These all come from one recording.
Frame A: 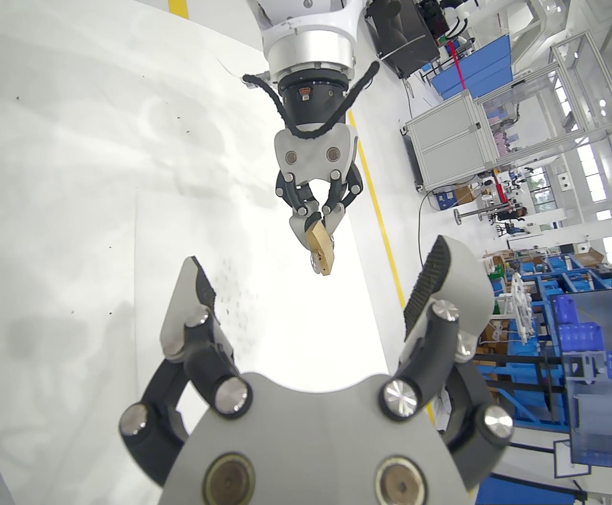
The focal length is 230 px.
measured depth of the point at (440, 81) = 520.3 cm
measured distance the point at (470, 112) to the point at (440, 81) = 396.0 cm
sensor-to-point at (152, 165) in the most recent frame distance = 29.9 cm
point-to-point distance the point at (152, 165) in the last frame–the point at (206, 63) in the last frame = 23.3 cm
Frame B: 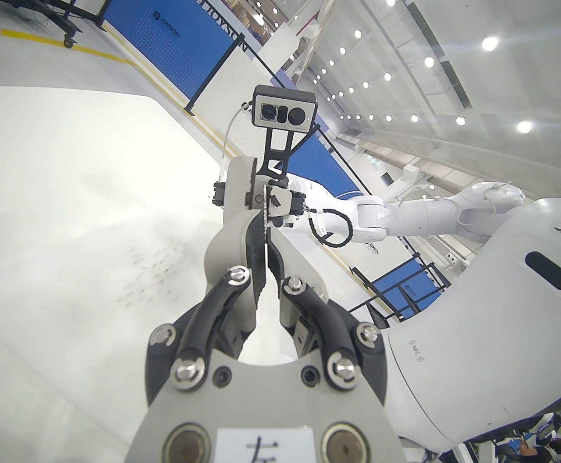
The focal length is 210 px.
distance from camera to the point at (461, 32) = 315.3 cm
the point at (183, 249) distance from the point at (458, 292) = 49.6 cm
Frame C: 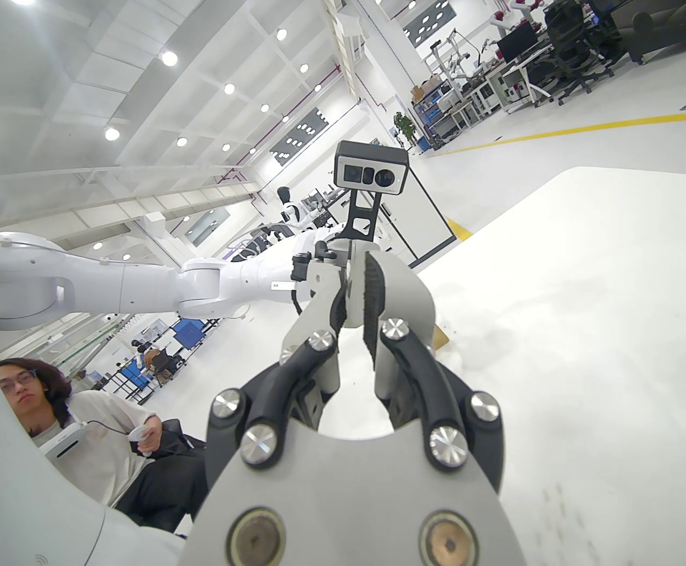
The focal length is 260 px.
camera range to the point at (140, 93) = 334.7 cm
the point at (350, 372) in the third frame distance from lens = 46.2 cm
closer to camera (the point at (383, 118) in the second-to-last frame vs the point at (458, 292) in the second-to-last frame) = the point at (458, 292) in the second-to-last frame
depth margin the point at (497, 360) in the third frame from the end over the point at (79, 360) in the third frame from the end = 152.9 cm
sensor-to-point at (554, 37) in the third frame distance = 293.3 cm
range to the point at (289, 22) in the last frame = 420.1 cm
